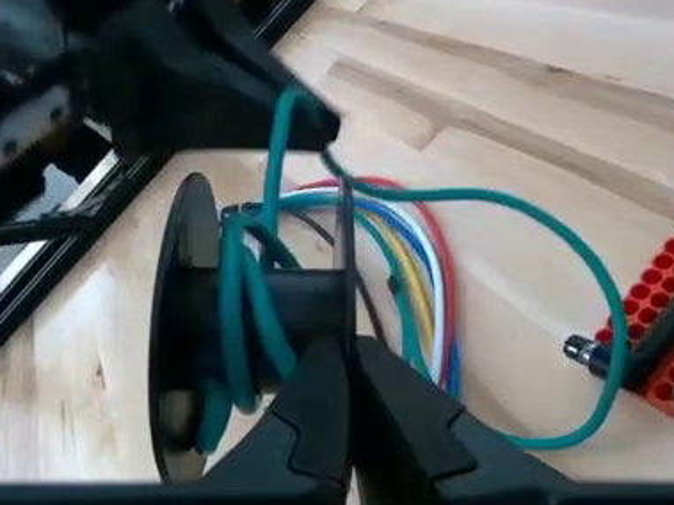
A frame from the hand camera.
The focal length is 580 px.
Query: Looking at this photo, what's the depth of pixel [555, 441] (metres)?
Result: 0.241 m.
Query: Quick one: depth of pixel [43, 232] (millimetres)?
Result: 619 mm.
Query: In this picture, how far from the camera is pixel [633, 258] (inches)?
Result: 10.5 in.
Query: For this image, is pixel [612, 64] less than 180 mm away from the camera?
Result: No.
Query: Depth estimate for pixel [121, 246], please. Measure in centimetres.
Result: 60.1 cm.
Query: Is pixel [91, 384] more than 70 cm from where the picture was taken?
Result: No.
